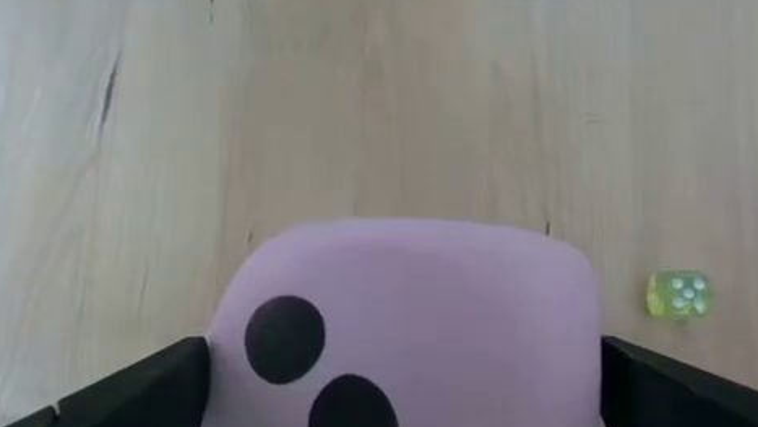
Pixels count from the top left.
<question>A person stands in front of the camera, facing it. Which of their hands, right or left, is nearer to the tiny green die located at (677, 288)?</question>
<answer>left</answer>
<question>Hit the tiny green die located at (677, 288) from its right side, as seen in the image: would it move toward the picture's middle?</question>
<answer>yes</answer>
